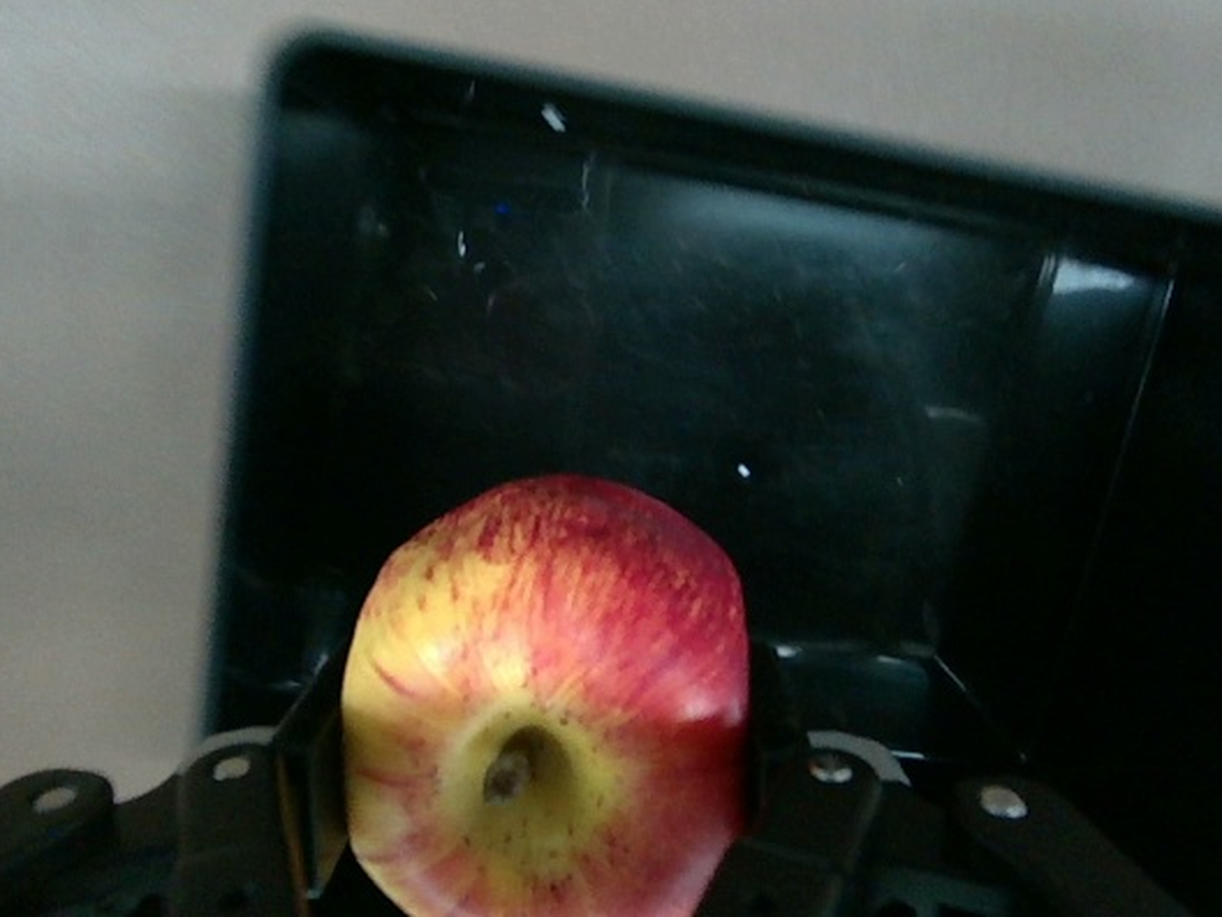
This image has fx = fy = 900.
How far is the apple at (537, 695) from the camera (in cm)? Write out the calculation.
Physical span ≈ 5.9 cm
Edges: (343, 695), (746, 695)
Apparent span = 746 - 343 = 403 px
Depth = focal length × physical span / apparent span = 900 × 5.9 / 403 = 13.2 cm
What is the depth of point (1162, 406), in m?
0.335
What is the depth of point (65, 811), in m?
0.104
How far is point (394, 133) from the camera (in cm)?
30.0
